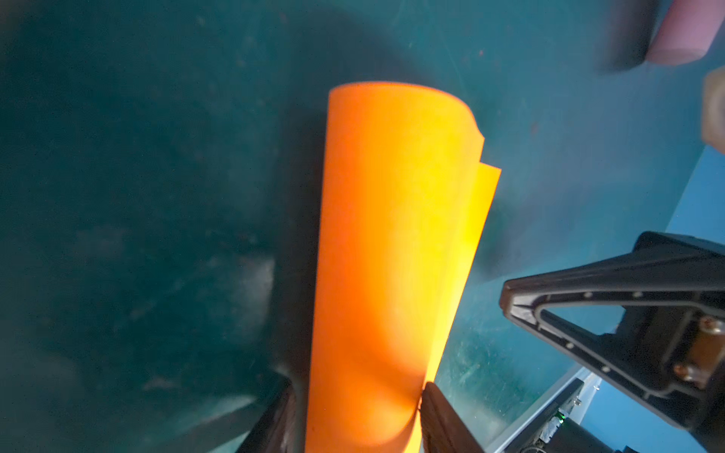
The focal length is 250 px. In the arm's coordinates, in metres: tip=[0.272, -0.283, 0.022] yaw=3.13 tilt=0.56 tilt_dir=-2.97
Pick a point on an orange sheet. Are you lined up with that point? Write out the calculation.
Orange sheet: at (409, 187)
Spot straight below the gripper: (356, 390)
Offset right in the picture ~ 0.004 m
Offset up in the picture ~ 0.072 m
Picture right, in the arm's axes = (cos(yaw), sin(yaw)) = (cos(3.13), sin(3.13)) = (-1.000, 0.012)
Picture up, in the arm's axes = (-sin(yaw), cos(yaw)) = (-0.012, -1.000)
Move = offset right * picture right + offset up * picture up = 0.004 * (-1.000, 0.012) + 0.072 * (-0.012, -1.000) = (-0.005, -0.072) m
New position = tip + move = (0.272, -0.283) + (-0.005, -0.072) = (0.267, -0.355) m
Length of the move = sqrt((-0.005)**2 + (-0.072)**2) = 0.072 m
Lined up (within 0.02 m)? 0.072 >= 0.02, so no
